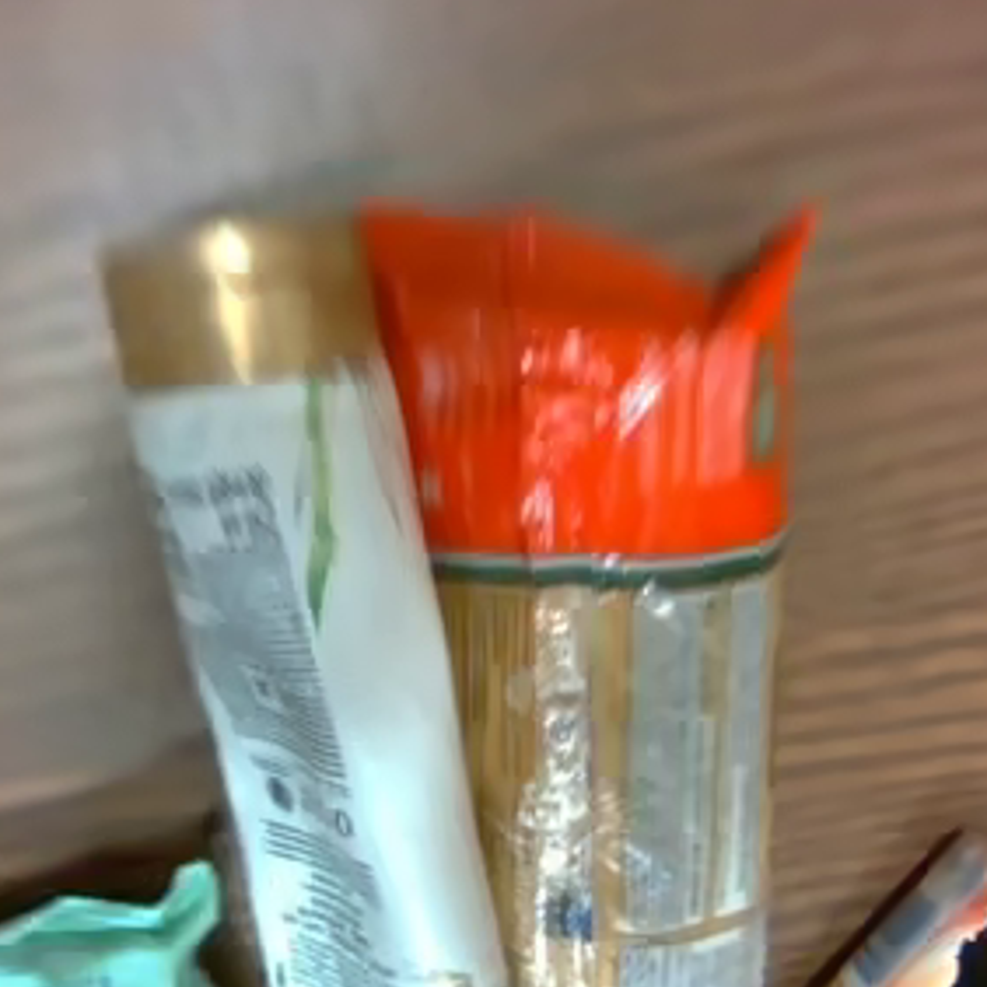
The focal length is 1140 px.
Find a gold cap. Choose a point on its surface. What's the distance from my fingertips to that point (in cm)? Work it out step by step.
Where the fingertips would meet: pixel (410, 978), depth ≈ 9.5 cm
Gold cap: pixel (239, 292), depth ≈ 18.5 cm
Forward = object depth - fingertip depth = 18.5 - 9.5 = 9.0 cm
Right of the fingertips ≈ -2.8 cm
Down from the fingertips ≈ -7.9 cm
Straight-line distance = sqrt(forward^2 + right^2 + down^2) = sqrt(9.0^2 + (-2.8)^2 + (-7.9)^2) = 12.3 cm
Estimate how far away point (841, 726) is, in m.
0.268
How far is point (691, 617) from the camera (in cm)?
22.0
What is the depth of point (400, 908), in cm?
21.2
